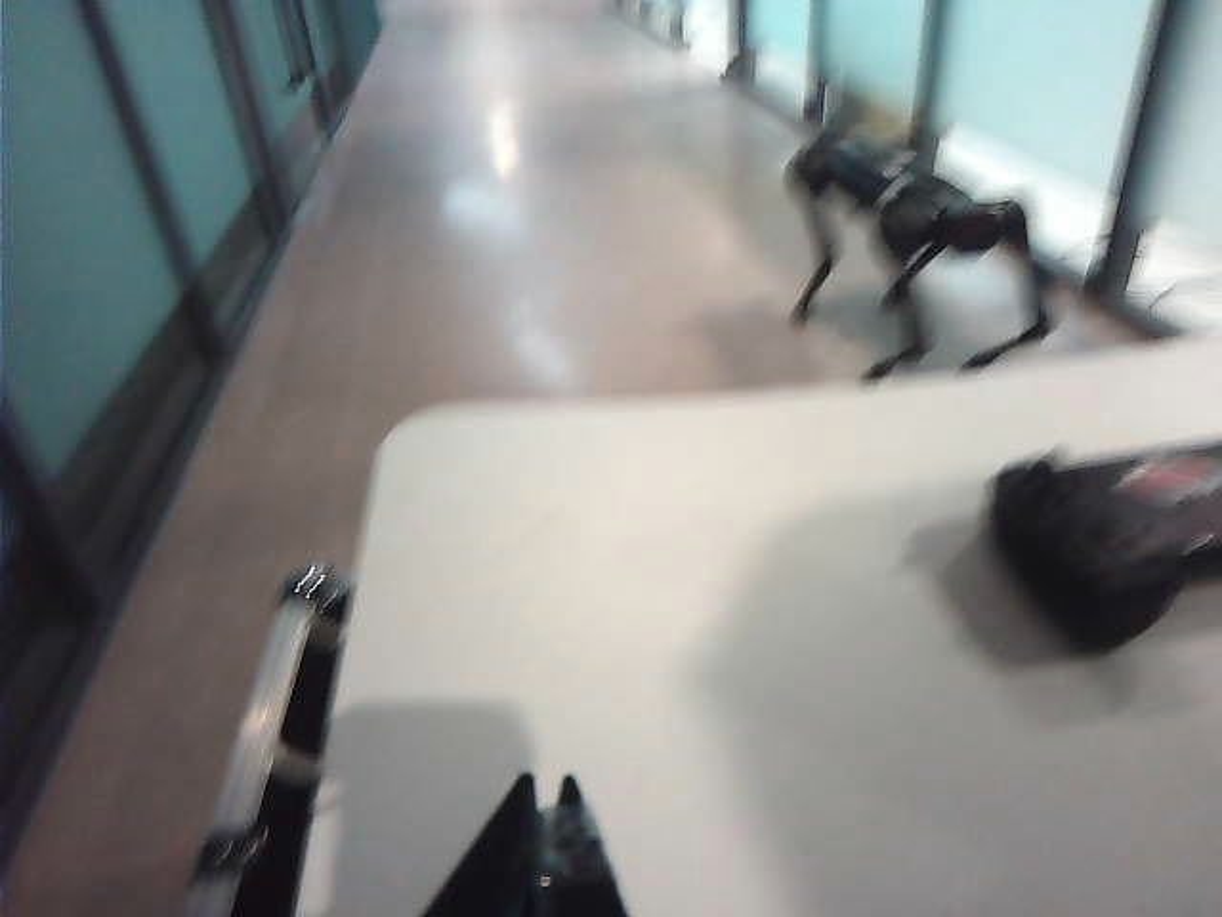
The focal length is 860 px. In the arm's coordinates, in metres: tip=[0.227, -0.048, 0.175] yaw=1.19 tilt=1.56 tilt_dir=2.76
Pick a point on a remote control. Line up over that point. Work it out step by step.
Remote control: at (1108, 545)
Going straight down, the gripper lands: below the image
Offset right in the image ~ 0.216 m
Offset up in the image ~ 0.272 m
Image right, in the arm's axes = (cos(yaw), sin(yaw)) = (cos(1.19), sin(1.19)) = (0.372, 0.928)
Image up, in the arm's axes = (-sin(yaw), cos(yaw)) = (-0.928, 0.372)
Move = offset right * image right + offset up * image up = 0.216 * (0.372, 0.928) + 0.272 * (-0.928, 0.372) = (-0.172, 0.302) m
New position = tip + move = (0.227, -0.048) + (-0.172, 0.302) = (0.055, 0.254) m
Distance to move = sqrt((-0.172)**2 + 0.302**2) = 0.348 m
Lined up before the move (within 0.02 m)? 0.348 >= 0.02, so no
